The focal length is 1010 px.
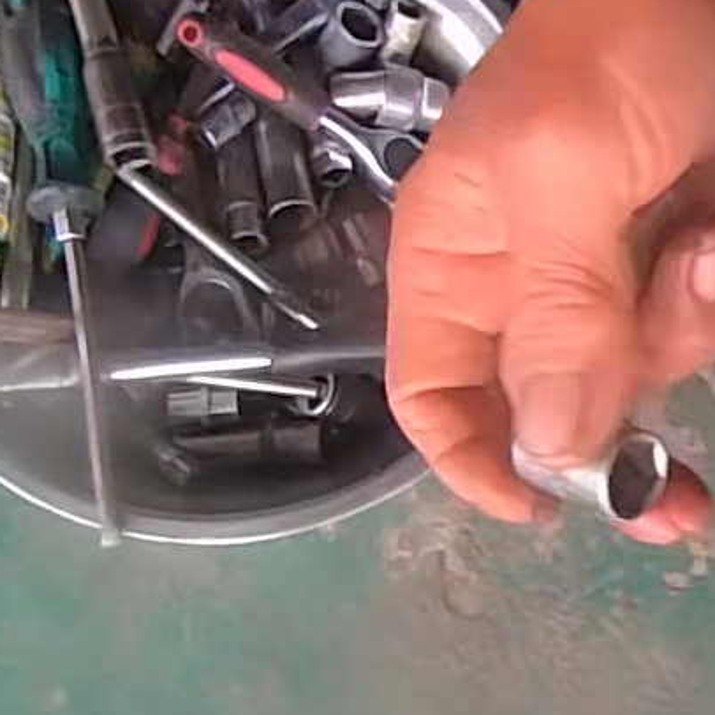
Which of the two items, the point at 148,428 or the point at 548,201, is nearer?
the point at 548,201

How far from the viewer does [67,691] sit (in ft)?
1.364

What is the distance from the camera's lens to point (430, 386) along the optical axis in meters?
0.222

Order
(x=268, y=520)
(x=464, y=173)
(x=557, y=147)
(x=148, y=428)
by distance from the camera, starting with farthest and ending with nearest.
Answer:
(x=148, y=428) > (x=268, y=520) > (x=464, y=173) > (x=557, y=147)

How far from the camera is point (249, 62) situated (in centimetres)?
41.3

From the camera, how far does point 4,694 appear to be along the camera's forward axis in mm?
415

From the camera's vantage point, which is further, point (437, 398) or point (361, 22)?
point (361, 22)

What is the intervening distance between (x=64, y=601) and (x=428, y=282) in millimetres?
275

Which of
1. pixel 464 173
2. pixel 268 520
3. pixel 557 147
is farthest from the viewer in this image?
pixel 268 520

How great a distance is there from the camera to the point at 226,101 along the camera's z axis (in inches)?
16.96

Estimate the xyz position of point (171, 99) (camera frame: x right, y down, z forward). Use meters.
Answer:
(-0.085, -0.118, 0.458)

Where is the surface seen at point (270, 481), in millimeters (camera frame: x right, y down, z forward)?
(-34, 48, 393)

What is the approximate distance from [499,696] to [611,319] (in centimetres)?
27.2

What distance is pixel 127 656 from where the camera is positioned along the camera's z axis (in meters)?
0.419

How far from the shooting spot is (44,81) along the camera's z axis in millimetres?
397

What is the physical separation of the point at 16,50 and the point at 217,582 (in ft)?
0.757

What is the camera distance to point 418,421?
0.221 m

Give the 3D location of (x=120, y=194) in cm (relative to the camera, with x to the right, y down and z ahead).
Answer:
(-9.8, -6.7, 41.6)

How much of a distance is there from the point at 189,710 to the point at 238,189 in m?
0.219

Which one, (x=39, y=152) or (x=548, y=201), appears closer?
(x=548, y=201)

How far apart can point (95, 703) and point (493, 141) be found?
317 millimetres

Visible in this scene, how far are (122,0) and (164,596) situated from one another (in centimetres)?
25.1

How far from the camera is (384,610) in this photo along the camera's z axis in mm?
423
